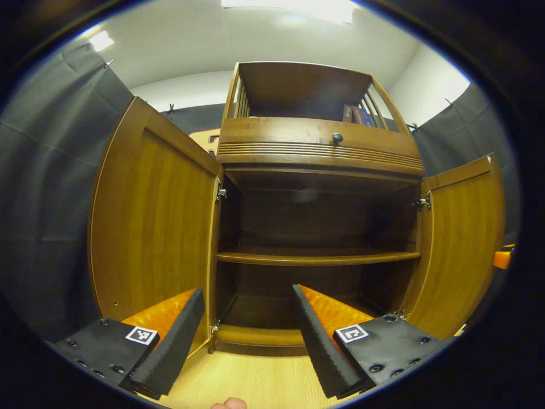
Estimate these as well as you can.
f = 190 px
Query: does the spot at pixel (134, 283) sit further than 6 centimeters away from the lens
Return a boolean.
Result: true
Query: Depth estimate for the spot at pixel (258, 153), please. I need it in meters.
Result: ~0.390 meters
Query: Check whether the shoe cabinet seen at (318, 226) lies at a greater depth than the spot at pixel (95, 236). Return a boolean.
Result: true
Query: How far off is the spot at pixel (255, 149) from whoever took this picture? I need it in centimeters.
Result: ~39.3 centimeters
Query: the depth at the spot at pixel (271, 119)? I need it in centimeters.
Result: ~41.5 centimeters
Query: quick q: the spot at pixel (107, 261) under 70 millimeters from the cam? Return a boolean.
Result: false
